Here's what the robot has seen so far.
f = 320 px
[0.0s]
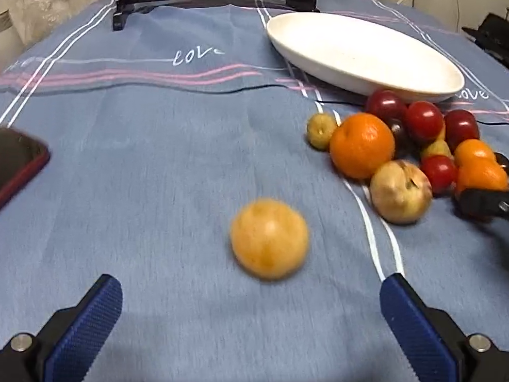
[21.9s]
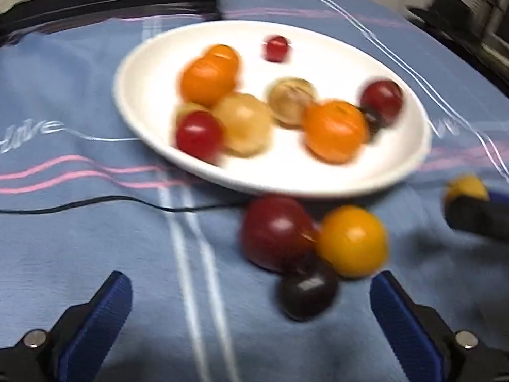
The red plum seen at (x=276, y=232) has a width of thirty-six millimetres.
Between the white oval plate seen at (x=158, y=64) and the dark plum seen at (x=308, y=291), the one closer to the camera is the dark plum.
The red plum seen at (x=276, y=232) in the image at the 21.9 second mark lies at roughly one hundred forty-six millimetres from the camera.
